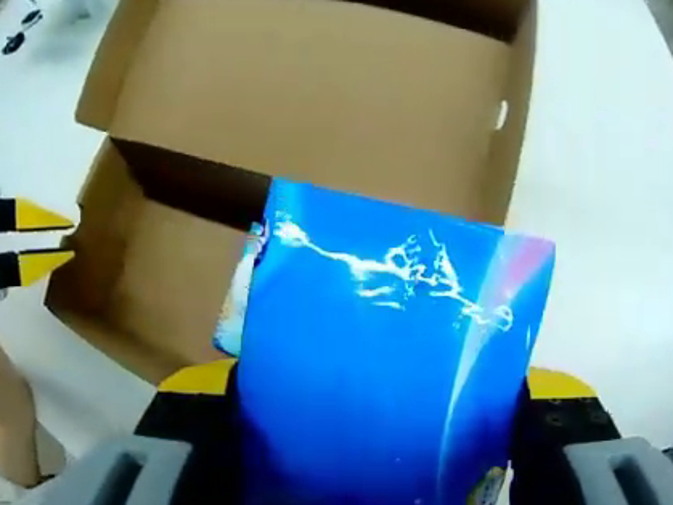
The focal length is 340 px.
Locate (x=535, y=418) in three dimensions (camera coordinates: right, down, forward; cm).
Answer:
(5.0, 4.6, 6.9)

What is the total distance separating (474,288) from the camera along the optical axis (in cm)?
8.1

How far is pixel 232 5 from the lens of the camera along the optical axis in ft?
0.619

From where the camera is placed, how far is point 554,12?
0.353 metres

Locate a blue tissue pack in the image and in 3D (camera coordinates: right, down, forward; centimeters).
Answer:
[378, 426], at (1.0, 4.5, 7.8)

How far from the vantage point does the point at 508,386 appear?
78mm

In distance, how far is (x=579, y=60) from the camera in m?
0.327

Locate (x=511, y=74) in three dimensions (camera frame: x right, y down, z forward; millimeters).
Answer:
(105, -106, 163)

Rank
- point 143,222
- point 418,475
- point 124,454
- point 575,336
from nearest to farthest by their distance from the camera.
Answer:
point 124,454
point 418,475
point 575,336
point 143,222

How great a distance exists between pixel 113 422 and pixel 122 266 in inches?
6.39

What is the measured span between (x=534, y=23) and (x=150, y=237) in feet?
1.160

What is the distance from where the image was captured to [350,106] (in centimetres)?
19.0

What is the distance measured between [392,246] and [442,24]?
0.177 m

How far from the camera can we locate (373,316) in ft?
0.267

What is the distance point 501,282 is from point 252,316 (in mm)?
66

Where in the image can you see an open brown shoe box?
[305,81]

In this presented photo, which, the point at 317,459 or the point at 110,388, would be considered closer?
the point at 317,459

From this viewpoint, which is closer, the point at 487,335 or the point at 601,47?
the point at 487,335

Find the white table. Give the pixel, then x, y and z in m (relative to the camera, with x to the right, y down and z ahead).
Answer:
[595, 161], at (0.294, -0.096, 0.291)

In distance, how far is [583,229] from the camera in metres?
0.276
